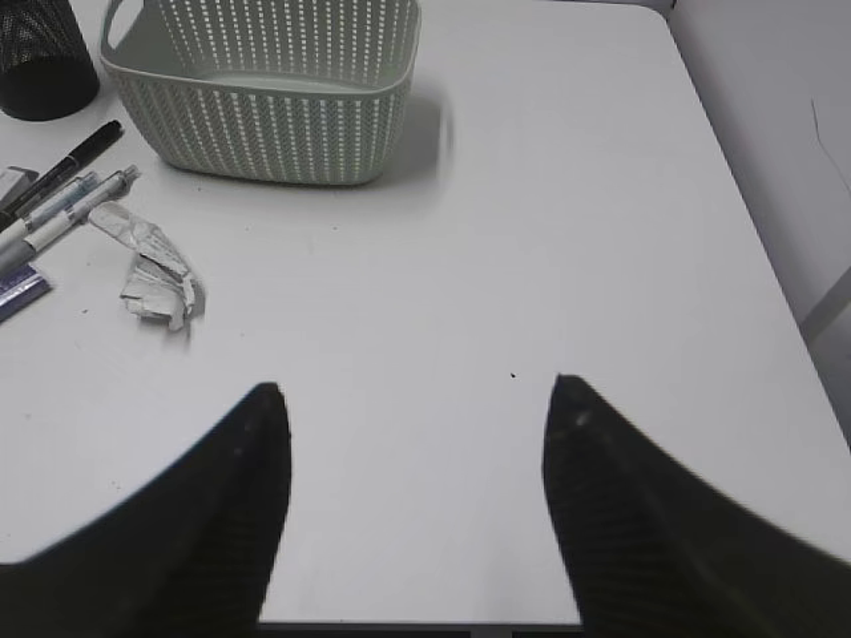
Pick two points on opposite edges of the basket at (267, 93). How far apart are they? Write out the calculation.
True size ≈ 18.8 cm
Edges: (117, 93), (408, 93)
Size in the image = 408 - 117 = 291 px
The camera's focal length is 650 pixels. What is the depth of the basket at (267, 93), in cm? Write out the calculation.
Depth = focal length × true size / size in the image = 650 × 18.8 / 291 = 42.0 cm
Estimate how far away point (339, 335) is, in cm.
40.5
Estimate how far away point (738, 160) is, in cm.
55.5
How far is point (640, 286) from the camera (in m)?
0.444
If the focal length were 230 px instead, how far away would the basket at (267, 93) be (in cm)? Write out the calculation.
Depth = focal length × true size / size in the image = 230 × 18.8 / 291 = 14.9 cm
